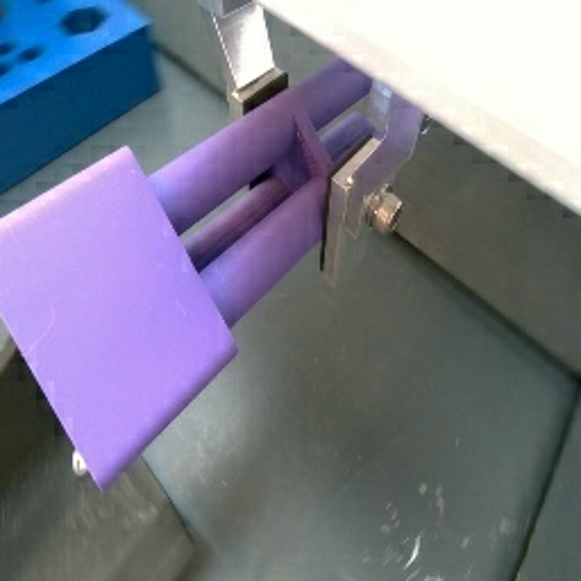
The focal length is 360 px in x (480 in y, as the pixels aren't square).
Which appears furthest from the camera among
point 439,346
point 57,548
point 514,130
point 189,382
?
point 439,346

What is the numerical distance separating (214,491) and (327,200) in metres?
0.141

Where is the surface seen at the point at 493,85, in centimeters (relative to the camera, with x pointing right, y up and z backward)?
(3.7, 2.8, -6.3)

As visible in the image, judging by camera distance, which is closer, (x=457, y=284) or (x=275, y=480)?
(x=275, y=480)

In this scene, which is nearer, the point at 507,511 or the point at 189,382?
the point at 189,382

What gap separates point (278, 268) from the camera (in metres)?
0.111

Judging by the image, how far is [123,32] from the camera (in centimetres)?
31.6

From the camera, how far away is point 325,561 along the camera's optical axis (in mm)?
180

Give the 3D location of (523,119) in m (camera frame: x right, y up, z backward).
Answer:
(0.042, 0.022, -0.061)

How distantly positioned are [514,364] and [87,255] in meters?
0.249

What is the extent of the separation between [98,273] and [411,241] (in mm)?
230

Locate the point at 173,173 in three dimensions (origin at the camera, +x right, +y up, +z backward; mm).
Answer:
(-31, 24, -99)

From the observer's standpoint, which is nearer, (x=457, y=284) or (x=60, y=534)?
(x=60, y=534)

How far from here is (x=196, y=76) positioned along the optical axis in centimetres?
37.0

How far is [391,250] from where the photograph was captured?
27.0 cm

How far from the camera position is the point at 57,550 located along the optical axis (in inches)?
6.92

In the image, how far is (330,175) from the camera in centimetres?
11.5

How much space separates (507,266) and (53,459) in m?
0.290

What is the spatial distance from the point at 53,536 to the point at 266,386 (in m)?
0.125

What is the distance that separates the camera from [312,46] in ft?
0.970

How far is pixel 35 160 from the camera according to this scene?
11.92 inches

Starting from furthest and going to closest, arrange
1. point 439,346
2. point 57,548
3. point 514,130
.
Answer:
point 439,346 > point 57,548 > point 514,130
